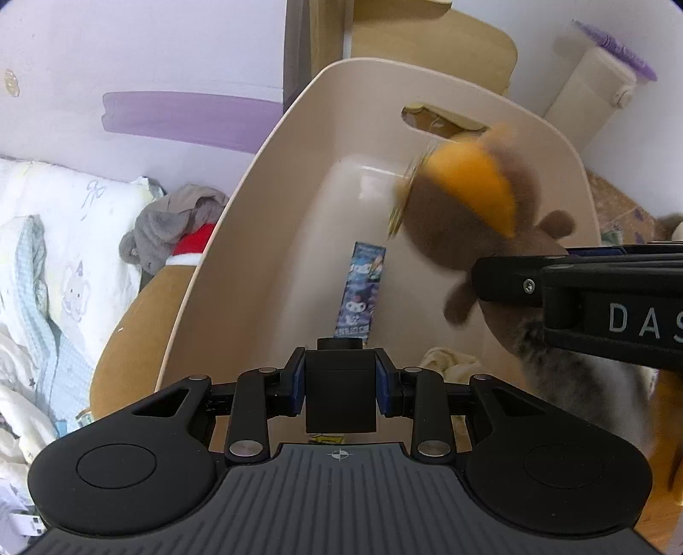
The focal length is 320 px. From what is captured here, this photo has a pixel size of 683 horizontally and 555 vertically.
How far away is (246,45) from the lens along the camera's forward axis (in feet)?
0.80

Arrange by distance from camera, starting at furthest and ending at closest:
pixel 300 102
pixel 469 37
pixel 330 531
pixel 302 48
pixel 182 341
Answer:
pixel 302 48 → pixel 469 37 → pixel 300 102 → pixel 182 341 → pixel 330 531

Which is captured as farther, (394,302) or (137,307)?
(137,307)

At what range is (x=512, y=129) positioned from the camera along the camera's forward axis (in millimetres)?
189

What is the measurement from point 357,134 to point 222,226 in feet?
0.53

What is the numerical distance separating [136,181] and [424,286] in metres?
0.56

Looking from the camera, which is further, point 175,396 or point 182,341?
point 182,341

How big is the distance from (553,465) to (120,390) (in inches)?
19.74

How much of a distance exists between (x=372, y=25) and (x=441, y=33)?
7.9cm

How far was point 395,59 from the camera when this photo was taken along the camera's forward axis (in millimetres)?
277

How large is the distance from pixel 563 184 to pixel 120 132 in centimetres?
59.8

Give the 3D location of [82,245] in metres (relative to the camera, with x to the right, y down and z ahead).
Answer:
(-0.534, -0.071, 0.496)

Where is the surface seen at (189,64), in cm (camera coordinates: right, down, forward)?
(-17.0, -24.8, 27.1)

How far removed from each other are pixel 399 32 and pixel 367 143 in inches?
5.56

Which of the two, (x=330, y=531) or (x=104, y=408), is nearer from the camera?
(x=330, y=531)

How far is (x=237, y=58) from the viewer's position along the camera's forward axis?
26.0 centimetres

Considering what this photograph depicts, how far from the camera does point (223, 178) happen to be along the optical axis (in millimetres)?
437

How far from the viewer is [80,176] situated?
0.53 meters

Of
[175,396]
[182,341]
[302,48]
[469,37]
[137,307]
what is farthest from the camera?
[137,307]

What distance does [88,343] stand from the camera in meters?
0.49

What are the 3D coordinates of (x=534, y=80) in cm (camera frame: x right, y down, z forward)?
(22.7, -22.8, 25.4)

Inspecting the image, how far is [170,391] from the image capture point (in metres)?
0.08

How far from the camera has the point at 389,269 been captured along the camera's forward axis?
0.804ft
